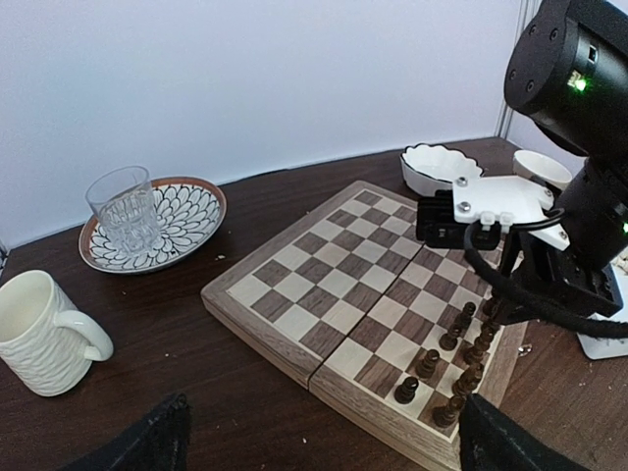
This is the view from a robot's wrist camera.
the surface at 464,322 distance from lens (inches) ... 11.1
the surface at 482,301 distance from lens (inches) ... 12.1
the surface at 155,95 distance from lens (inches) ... 16.3
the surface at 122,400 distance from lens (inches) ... 9.4
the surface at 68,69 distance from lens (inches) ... 12.7
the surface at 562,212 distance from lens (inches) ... 6.4
